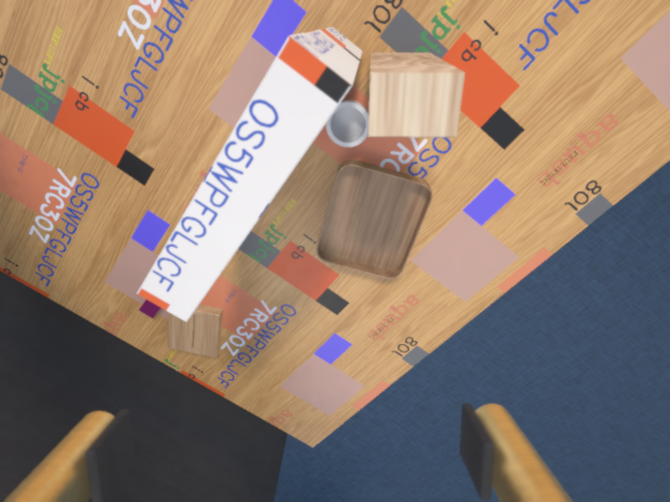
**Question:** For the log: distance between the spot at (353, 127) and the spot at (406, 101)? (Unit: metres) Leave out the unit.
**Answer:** 0.16

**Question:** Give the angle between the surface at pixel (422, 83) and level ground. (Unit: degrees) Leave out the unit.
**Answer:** 0

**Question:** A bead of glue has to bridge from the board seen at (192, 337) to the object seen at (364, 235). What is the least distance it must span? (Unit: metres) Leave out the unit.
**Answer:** 0.15

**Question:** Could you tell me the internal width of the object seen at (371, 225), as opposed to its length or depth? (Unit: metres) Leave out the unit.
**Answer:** 0.09

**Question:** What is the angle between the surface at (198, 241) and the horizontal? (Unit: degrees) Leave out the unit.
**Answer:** 0

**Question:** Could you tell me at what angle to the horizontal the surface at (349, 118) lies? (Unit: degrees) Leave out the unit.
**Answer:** 0

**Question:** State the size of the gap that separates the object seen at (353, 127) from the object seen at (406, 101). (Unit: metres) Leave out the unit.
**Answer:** 0.01

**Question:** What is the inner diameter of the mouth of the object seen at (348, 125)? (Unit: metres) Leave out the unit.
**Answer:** 0.03

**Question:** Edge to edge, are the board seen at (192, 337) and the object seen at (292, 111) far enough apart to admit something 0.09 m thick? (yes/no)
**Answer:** Yes

